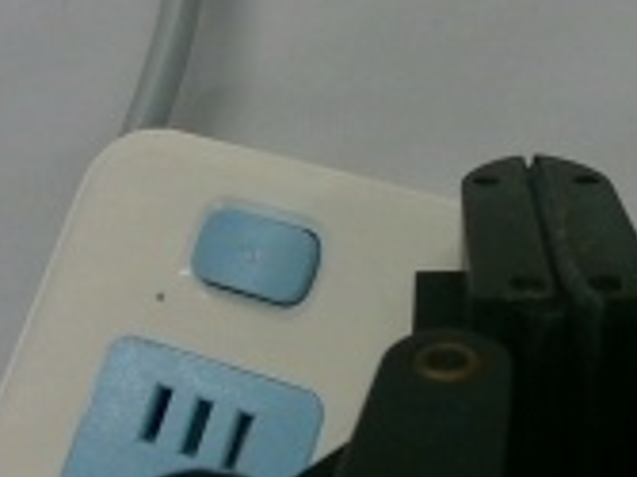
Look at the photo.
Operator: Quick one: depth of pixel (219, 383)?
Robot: 12.1 cm
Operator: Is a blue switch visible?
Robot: yep
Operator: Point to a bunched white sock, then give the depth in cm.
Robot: can't see any bunched white sock
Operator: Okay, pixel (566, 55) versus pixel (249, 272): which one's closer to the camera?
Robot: pixel (249, 272)
